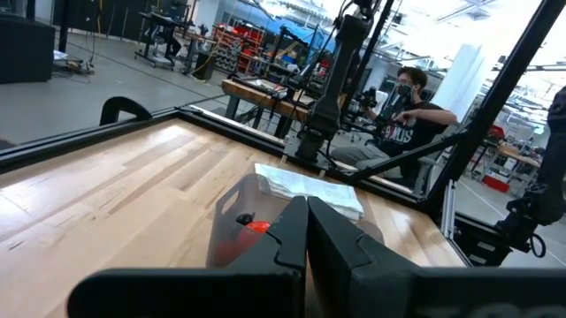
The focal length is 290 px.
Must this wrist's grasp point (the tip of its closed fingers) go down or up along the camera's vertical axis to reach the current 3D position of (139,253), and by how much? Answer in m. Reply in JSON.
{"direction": "down", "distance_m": 0.081}

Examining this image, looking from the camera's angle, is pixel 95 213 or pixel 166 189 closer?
pixel 95 213

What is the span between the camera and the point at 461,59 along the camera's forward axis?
4.431 m

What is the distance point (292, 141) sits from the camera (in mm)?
811

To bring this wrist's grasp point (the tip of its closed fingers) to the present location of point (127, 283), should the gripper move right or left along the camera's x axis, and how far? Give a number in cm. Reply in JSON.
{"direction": "left", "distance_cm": 2.9}

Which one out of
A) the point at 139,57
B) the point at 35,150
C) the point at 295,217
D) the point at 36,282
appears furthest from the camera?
the point at 139,57

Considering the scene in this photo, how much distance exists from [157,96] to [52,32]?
1.278 metres

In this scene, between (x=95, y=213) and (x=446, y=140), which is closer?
(x=95, y=213)

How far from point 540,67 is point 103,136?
5.645m

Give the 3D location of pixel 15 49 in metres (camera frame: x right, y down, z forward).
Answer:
(-2.641, -1.097, 2.785)

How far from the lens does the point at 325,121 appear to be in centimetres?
72.0

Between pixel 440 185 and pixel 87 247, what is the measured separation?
75.0 cm

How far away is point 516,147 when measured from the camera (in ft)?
14.417

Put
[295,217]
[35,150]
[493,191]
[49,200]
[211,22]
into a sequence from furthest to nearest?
[211,22], [493,191], [35,150], [49,200], [295,217]

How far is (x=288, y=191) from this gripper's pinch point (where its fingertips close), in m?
0.455

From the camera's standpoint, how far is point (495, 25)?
4197 millimetres

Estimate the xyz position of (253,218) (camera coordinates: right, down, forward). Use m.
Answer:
(-0.049, 0.088, 0.444)

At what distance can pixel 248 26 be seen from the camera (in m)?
4.623

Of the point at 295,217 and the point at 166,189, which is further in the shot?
the point at 166,189

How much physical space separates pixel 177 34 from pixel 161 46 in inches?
15.30

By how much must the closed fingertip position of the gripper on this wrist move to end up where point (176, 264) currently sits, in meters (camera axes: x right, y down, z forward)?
(-0.129, 0.094, 0.204)

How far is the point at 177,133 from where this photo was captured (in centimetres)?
66.6

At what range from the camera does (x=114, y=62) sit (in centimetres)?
488.0

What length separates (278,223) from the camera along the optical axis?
81 mm

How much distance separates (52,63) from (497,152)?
6184mm

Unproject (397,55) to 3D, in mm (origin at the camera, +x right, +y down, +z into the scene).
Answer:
(1916, -1816, 4853)

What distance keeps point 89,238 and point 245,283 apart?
0.344 m
